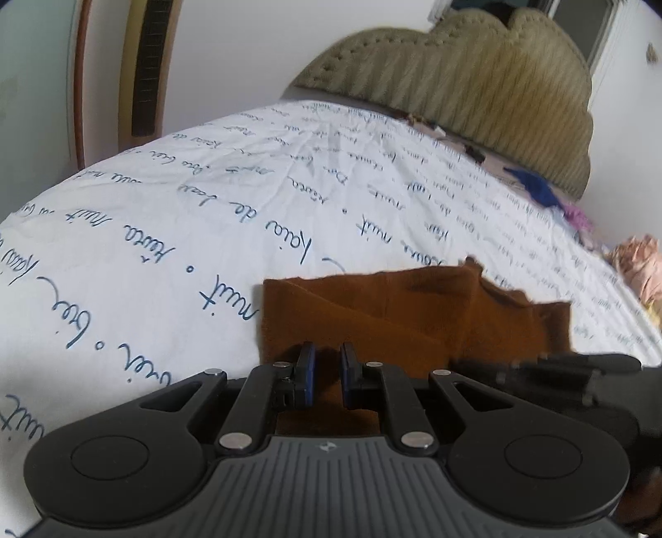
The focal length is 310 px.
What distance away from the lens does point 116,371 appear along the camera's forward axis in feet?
0.39

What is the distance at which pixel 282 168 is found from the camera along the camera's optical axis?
28.3cm

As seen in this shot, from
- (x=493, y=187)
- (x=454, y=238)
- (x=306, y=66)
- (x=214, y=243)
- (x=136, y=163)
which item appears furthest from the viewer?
(x=306, y=66)

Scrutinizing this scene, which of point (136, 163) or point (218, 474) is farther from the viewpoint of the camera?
point (136, 163)

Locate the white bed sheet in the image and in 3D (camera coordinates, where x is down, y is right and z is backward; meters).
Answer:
(165,248), at (-0.017, -0.101, -0.174)

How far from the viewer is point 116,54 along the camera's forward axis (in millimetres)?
591

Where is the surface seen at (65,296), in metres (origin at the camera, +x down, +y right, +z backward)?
(0.012, -0.146, -0.127)

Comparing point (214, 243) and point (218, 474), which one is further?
point (214, 243)

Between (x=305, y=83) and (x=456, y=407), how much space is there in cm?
99.6

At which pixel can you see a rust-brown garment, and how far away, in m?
[413,314], 0.211 m

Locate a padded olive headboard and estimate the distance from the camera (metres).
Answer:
[475, 83], 0.946 metres

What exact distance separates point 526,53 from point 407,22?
580 millimetres

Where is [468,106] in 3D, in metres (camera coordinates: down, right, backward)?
(-0.667, 0.554, -1.017)

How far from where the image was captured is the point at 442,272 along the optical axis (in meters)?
0.23

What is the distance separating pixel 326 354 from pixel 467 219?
12.01 inches

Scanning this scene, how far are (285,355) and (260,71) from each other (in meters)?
0.95

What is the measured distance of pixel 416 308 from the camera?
8.48 inches

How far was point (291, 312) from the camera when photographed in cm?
16.2

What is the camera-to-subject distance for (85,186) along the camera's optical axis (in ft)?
0.65

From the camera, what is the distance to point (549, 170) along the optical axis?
1.36 meters
